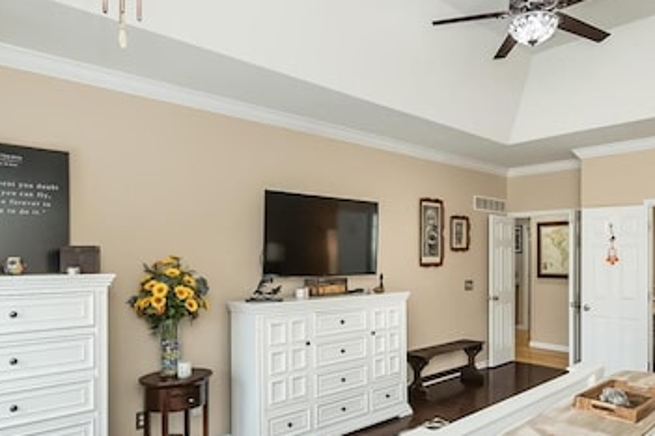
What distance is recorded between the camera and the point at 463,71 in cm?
423

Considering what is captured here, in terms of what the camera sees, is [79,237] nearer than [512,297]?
Yes

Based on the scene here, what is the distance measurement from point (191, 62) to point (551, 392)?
9.86 feet

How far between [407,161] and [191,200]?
2453 mm

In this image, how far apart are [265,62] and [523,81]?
109 inches

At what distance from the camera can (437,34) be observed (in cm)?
384

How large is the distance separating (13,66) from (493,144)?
4098 millimetres

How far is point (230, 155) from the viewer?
4.08 meters

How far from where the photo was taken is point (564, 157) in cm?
565

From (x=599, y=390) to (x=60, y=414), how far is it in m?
2.97

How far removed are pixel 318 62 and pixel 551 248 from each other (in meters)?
5.15

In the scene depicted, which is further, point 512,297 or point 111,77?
point 512,297

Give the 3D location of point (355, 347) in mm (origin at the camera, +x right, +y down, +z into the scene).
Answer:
(269, 1129, 4041)

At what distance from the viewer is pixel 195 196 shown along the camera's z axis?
12.7 feet

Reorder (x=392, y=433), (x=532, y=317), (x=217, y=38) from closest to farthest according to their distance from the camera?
(x=217, y=38), (x=392, y=433), (x=532, y=317)

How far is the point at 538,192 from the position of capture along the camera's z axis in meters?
6.14

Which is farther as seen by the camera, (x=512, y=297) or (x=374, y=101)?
(x=512, y=297)

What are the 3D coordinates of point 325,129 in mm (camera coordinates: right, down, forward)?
(33, -804, 4606)

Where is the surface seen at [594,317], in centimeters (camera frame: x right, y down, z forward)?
(302, 112, 487)

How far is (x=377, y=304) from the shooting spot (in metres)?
4.21

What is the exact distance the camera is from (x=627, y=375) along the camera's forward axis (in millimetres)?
2696

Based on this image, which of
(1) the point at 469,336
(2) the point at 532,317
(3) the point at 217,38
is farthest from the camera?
(2) the point at 532,317

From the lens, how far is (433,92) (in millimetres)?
4195
